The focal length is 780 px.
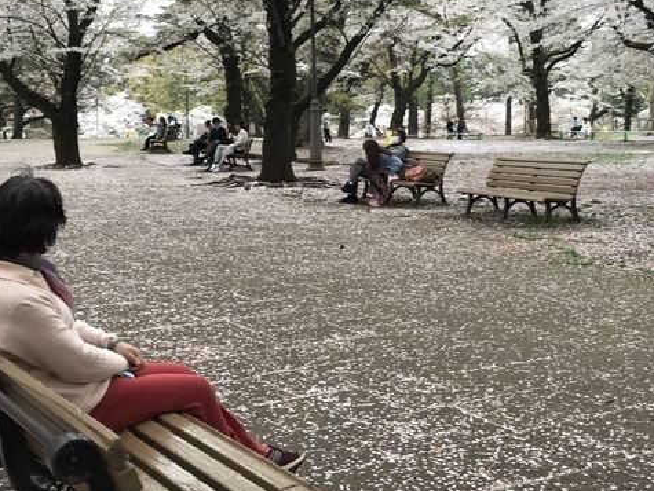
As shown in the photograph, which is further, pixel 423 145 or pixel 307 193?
pixel 423 145

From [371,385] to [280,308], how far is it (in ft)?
5.80

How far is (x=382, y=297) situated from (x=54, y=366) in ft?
12.9

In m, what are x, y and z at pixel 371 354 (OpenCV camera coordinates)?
(0.27, 0.66, 4.75)

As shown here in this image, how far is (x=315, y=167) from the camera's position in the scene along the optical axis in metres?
18.4

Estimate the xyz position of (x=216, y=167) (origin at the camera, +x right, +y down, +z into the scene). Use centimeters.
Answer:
(-273, -195, 1915)

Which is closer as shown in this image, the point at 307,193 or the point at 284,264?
the point at 284,264

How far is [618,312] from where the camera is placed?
568 centimetres

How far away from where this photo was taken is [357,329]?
5.30 meters

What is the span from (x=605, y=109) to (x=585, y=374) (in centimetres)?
5861

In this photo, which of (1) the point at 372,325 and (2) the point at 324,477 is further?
(1) the point at 372,325

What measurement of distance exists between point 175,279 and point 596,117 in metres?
56.1

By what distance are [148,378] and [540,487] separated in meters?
1.59

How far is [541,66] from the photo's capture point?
34.4 meters

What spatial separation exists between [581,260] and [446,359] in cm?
342

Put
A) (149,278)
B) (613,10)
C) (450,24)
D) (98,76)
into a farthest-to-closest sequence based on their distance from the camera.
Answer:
(98,76), (450,24), (613,10), (149,278)

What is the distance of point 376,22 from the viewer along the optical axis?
671 inches

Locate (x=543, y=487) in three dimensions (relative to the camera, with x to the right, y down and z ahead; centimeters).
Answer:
(84, 94, 309)

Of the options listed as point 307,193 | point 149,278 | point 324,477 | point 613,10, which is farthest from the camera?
point 613,10

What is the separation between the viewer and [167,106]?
4669cm

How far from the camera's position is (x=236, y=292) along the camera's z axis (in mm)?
6390

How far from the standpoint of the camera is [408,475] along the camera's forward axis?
3213mm

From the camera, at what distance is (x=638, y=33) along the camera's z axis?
25455mm
